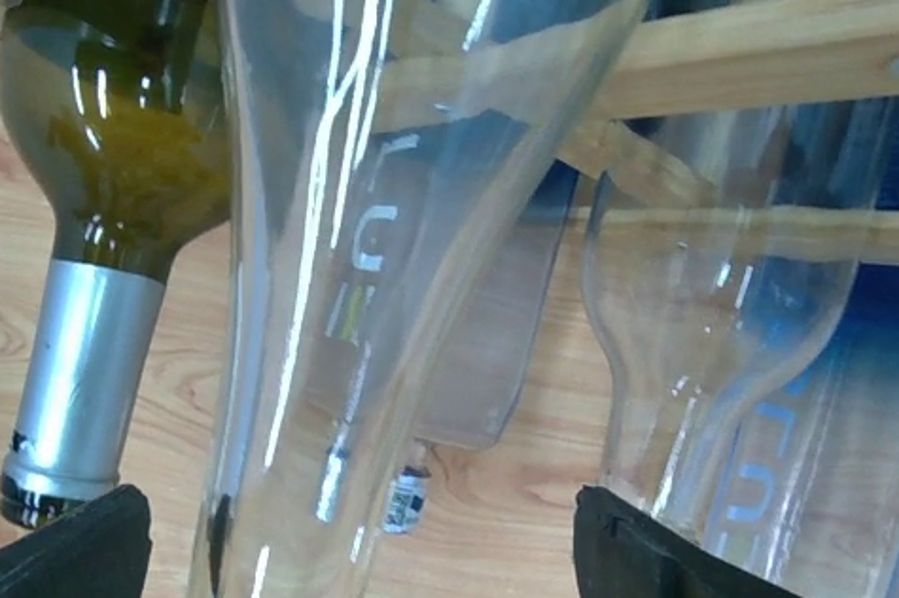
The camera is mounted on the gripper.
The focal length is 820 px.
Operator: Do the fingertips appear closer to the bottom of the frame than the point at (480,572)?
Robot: No
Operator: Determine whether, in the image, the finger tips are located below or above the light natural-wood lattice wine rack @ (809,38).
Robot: Below
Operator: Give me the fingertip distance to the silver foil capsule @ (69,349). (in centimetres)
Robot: 9.5 centimetres
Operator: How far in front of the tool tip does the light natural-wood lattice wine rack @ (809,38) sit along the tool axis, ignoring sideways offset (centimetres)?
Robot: 3.6 centimetres
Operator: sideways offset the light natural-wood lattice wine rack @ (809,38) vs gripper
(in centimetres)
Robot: Right 6.7 centimetres
